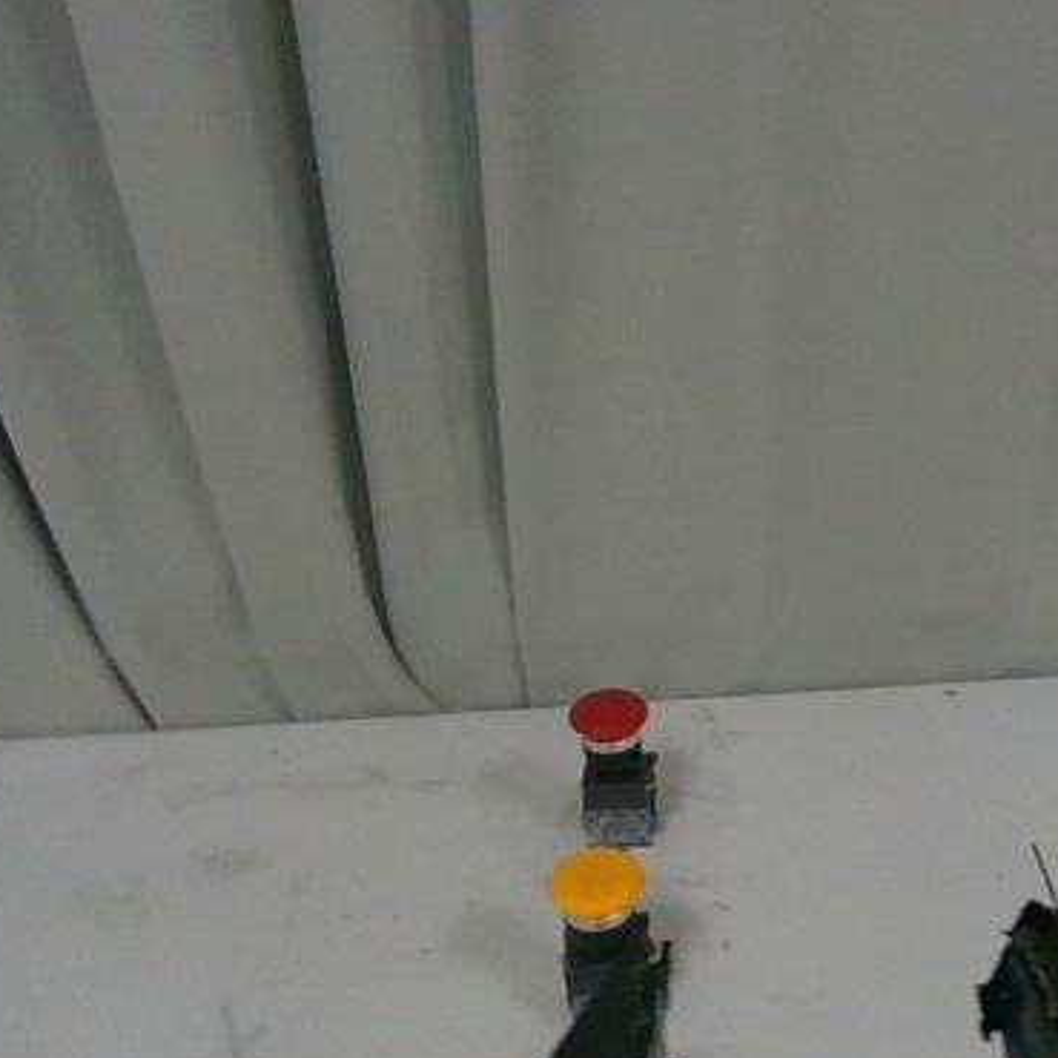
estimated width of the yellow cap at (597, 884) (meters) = 0.03
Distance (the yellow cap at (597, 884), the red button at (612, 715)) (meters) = 0.12
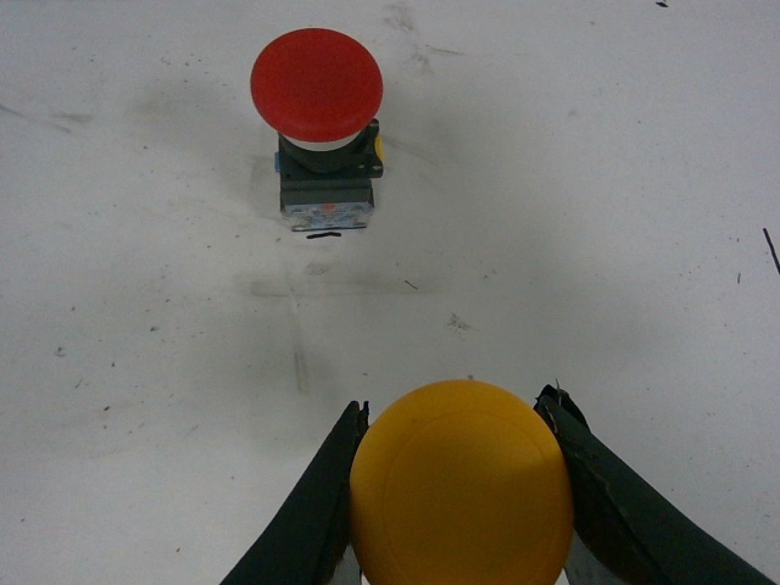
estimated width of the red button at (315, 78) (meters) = 0.04
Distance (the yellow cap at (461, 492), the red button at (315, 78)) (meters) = 0.12
